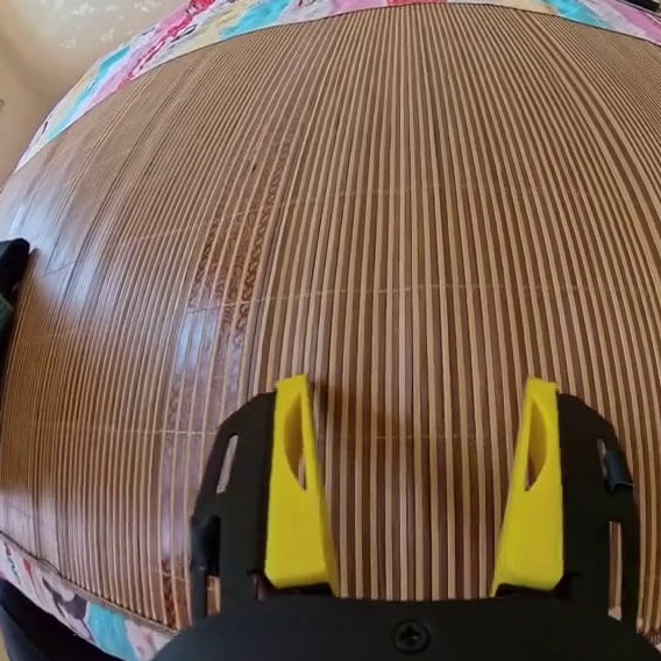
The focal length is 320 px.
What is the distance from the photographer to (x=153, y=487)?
0.186 metres

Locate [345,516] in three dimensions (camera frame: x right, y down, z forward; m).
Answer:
(0.004, 0.092, 0.147)

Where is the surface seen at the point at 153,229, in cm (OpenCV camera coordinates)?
(-17.0, -9.7, 28.8)

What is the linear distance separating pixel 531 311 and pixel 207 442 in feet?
0.667

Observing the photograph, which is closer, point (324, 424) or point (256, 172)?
point (324, 424)

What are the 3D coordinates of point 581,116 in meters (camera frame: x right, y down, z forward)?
(0.216, -0.218, 0.214)

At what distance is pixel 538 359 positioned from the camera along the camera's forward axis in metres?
0.147

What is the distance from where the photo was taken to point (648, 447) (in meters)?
0.108

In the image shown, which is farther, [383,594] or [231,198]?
[231,198]

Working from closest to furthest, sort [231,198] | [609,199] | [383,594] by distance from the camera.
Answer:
[383,594], [609,199], [231,198]

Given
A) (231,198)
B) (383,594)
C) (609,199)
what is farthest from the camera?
(231,198)

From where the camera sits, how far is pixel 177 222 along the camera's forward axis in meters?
0.278

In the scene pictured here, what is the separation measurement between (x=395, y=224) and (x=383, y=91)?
0.193 meters

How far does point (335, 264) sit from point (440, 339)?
3.20 inches

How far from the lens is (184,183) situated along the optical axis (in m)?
0.304

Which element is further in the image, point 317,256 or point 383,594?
point 317,256

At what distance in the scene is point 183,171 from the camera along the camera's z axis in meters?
0.316

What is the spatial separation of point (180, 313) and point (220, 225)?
3.02 inches

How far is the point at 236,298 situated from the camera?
0.219 metres

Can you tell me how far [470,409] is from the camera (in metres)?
0.148

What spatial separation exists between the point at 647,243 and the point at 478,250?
0.424 feet

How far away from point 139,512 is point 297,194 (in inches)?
9.83

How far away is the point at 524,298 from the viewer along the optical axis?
162mm
